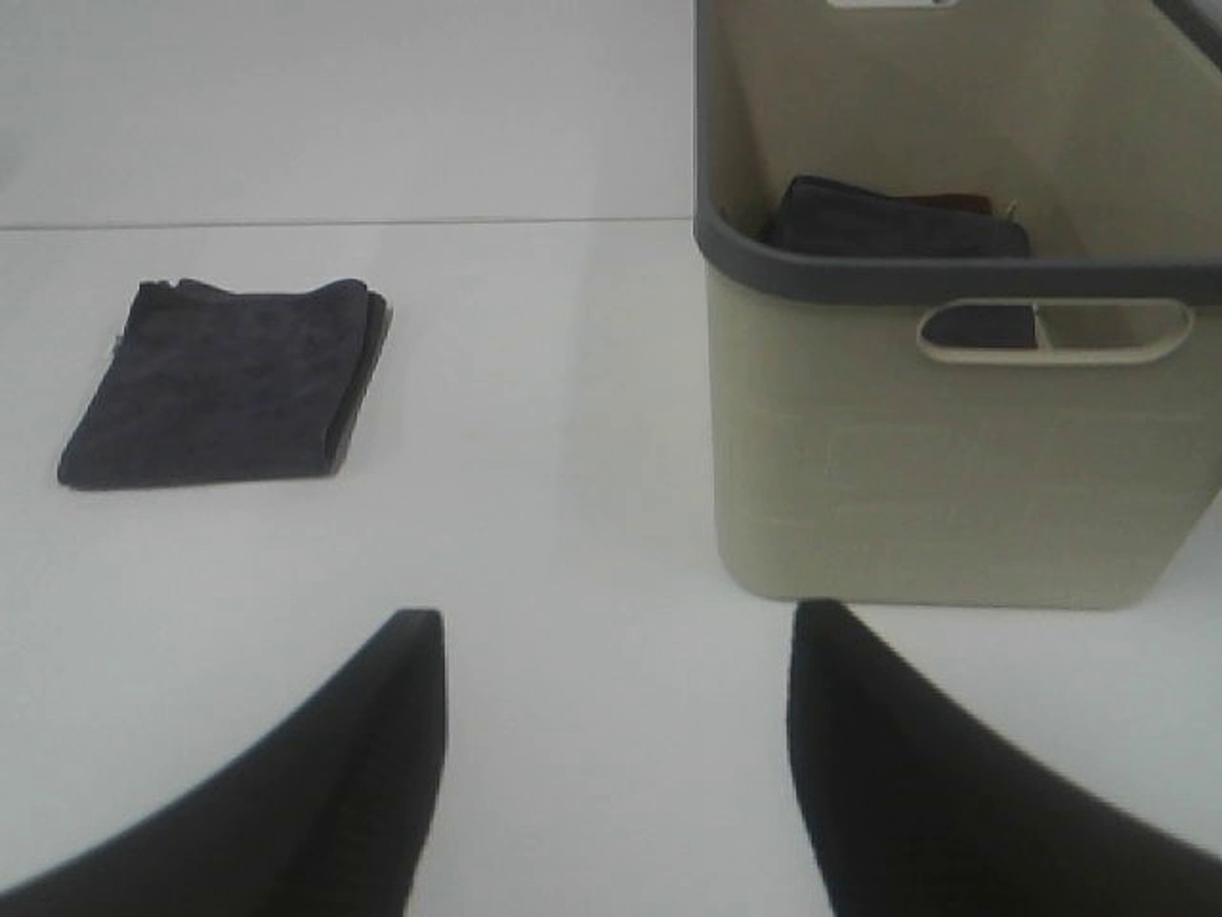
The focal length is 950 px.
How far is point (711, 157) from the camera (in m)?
0.393
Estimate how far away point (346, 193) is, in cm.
78.2
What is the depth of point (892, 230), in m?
0.644
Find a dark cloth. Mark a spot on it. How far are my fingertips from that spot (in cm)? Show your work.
Where the fingertips would meet: pixel (613, 674), depth ≈ 12.0 cm
Dark cloth: pixel (226, 386), depth ≈ 58.5 cm
Ahead = object depth − fingertip depth = 58.5 − 12.0 = 46.5 cm
Right of the fingertips ≈ -23.5 cm
Down from the fingertips ≈ -5.5 cm
Total distance = √(ahead² + right² + down²) = √(46.5² + (-23.5)² + (-5.5)²) = 52.4 cm
